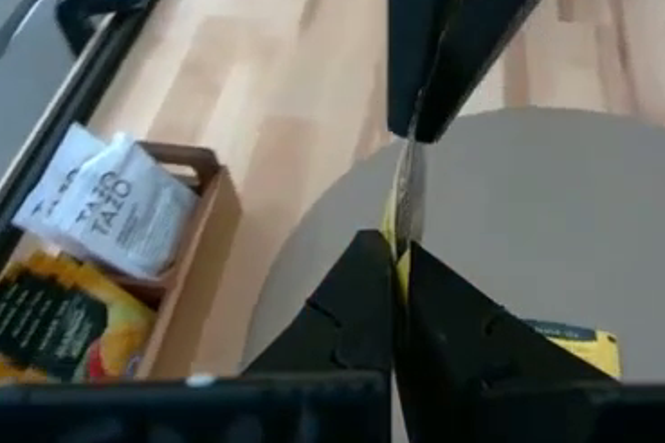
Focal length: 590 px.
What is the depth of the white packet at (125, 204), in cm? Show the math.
Physical size ≈ 6.7 cm
Opposite edges: (75, 174), (178, 237)
Apparent size = √((178 − 75)² + (237 − 174)²) = 121 px
Distance = focal length × physical size / apparent size = 590 × 6.7 / 121 = 32.7 cm
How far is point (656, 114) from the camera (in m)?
0.418
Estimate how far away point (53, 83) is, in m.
1.723
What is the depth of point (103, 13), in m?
0.508
